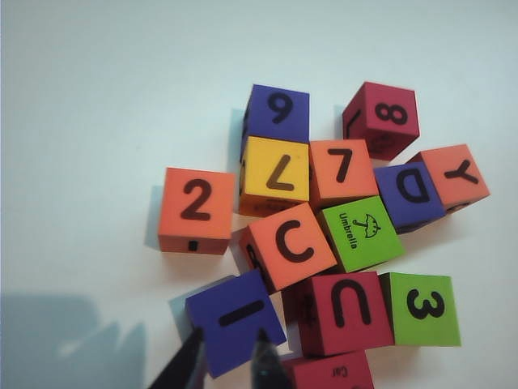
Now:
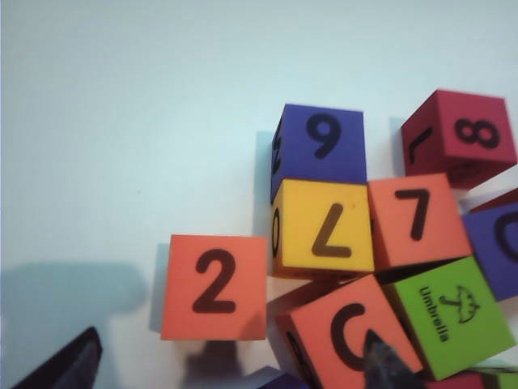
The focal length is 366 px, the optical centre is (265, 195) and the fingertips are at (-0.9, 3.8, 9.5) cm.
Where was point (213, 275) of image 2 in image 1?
[195, 195]
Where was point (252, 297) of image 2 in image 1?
[223, 212]
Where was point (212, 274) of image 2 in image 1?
[195, 195]
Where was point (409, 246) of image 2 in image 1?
[335, 186]
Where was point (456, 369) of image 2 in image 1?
[361, 266]
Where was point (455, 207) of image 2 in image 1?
[370, 162]
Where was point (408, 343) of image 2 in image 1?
[328, 247]
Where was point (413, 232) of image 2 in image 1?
[338, 177]
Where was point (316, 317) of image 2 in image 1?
[267, 227]
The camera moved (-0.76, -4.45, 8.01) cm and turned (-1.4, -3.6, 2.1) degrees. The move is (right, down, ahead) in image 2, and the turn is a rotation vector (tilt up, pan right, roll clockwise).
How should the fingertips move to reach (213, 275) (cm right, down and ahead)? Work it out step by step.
Match in image 1: (195, 195)
Lens distortion: small
With the camera's turn undone = (195, 195) rotated by (1.4, 3.6, -2.1) degrees = (218, 188)
Parallax in y = 188 − 275 = -87 px
Pixels from centre = 188 − 195 = -7 px
Depth = (focal length × move down − pixels from centre × move ahead) ÷ parallax = (366 × (-4.45) − (-7) × 8.01) ÷ (-87) = (-1628.7 − (-56.07)) ÷ (-87) = -1572.63 ÷ (-87) = 18.1 cm
Right of the camera = (x − centre x) × depth ÷ focal length = (213 − 265) × 18.1 ÷ 366 = -2.6 cm
Down from the camera = (y − centre y) × depth ÷ focal length = (275 − 195) × 18.1 ÷ 366 = 4.0 cm
From the fingertips = (right, down, depth) − fingertips = (-2.6, 4.0, 18.1) − (-0.9, 3.8, 9.5) = (-1.7, 0.2, 8.6) cm
Is that point where the fingertips would close? no
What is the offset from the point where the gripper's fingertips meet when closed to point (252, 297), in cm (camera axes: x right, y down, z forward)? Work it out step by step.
Match in image 1: (223, 212)
Lens distortion: small
With the camera's turn undone = (223, 212) rotated by (1.4, 3.6, -2.1) degrees = (247, 204)
Parallax in y = 204 − 297 = -93 px
Pixels from centre = 204 − 195 = 9 px
Depth = (focal length × move down − pixels from centre × move ahead) ÷ parallax = (366 × (-4.45) − 9 × 8.01) ÷ (-93) = (-1628.7 − 72.09) ÷ (-93) = -1700.79 ÷ (-93) = 18.3 cm
Right of the camera = (x − centre x) × depth ÷ focal length = (252 − 265) × 18.3 ÷ 366 = -0.7 cm
Down from the camera = (y − centre y) × depth ÷ focal length = (297 − 195) × 18.3 ÷ 366 = 5.1 cm
From the fingertips = (right, down, depth) − fingertips = (-0.7, 5.1, 18.3) − (-0.9, 3.8, 9.5) = (0.2, 1.3, 8.8) cm
Is that point where the fingertips would close? no
